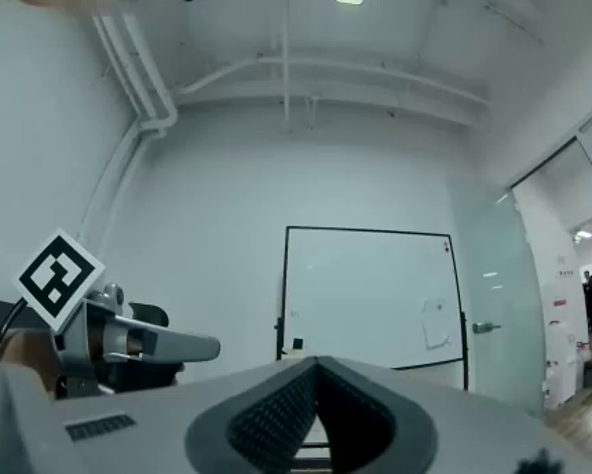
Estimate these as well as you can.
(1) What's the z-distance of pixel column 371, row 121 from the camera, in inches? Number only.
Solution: 86.2
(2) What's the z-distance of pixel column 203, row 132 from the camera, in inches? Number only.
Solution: 83.9
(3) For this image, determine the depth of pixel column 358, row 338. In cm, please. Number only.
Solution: 106.1
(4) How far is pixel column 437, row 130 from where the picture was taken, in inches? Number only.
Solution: 86.5
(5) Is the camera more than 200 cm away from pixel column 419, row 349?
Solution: No
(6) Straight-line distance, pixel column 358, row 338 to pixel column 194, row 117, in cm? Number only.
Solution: 283.0
